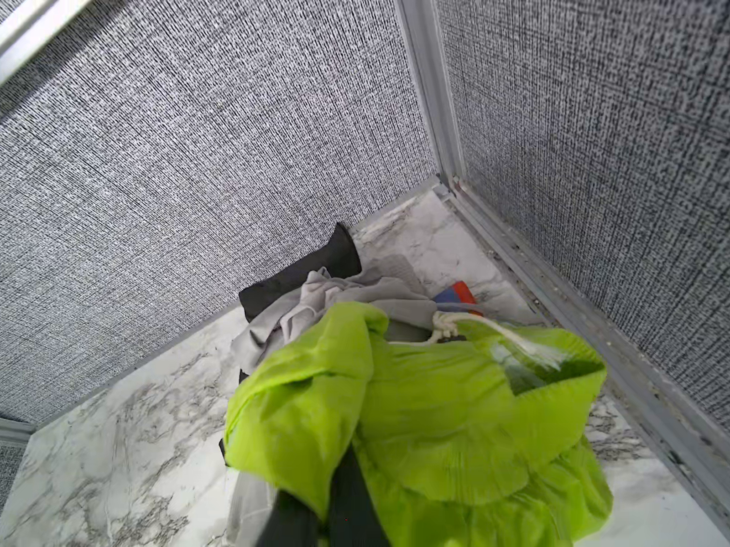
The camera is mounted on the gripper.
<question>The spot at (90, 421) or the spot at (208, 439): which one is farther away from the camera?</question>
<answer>spot at (90, 421)</answer>
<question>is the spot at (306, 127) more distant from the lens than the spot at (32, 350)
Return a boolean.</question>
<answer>False</answer>
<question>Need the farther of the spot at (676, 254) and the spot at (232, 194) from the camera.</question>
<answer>spot at (232, 194)</answer>
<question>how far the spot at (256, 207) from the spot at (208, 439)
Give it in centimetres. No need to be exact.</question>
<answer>38</answer>
